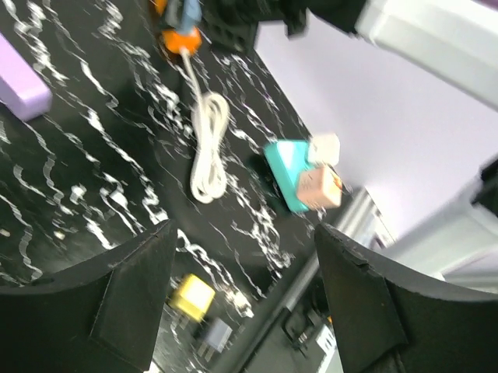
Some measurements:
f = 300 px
If the yellow plug located at [192, 298] stays put, which way does the purple power strip located at [25, 93] go to reach it, right or left?
Answer:
right
In this photo, which way must the purple power strip located at [25, 93] travel vertically to reach the yellow plug located at [192, 298]: up or down?
Answer:
down
